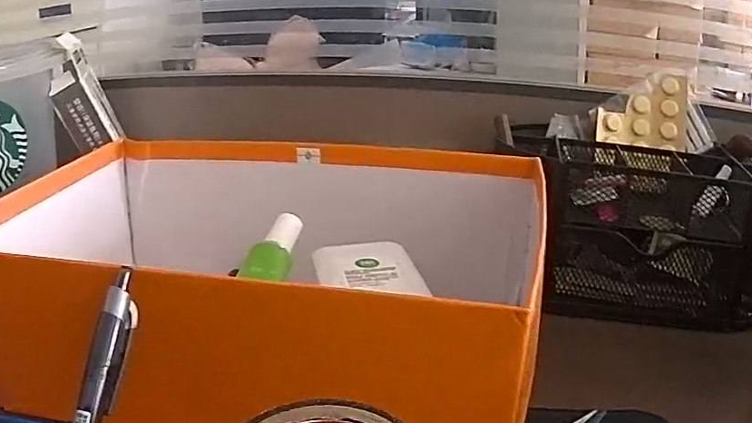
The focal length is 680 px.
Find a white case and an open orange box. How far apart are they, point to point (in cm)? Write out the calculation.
White case: pixel (371, 266), depth ≈ 35.3 cm
Open orange box: pixel (307, 346), depth ≈ 23.9 cm
Gap across the image ≈ 4.5 cm
Depth gap = 35.3 - 23.9 = 11.4 cm
Total distance = √(gap across the image² + depth gap²) = √(4.5² + 11.4²) = 12.3 cm
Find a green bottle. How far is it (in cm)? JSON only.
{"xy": [273, 248], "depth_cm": 36.6}
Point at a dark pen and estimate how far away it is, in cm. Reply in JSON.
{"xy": [103, 359], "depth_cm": 23.1}
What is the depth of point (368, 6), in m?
0.487
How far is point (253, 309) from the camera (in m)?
0.240
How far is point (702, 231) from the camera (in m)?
0.375
